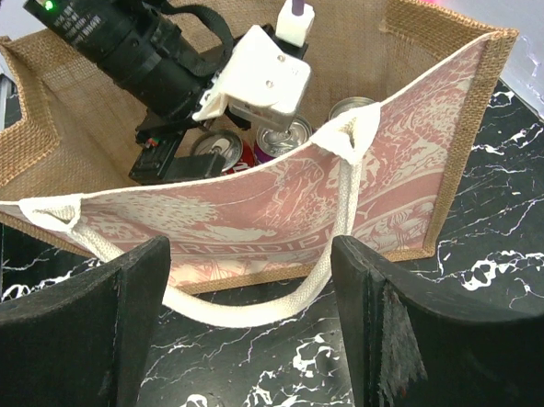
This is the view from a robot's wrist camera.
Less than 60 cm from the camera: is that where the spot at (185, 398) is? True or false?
True

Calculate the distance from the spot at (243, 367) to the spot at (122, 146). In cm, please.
24.6

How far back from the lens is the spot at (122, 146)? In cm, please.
32.9

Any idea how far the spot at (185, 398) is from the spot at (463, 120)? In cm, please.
34.8

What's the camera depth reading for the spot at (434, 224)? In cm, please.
33.9

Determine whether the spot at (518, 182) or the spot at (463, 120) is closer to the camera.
spot at (463, 120)

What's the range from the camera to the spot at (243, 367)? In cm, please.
36.5

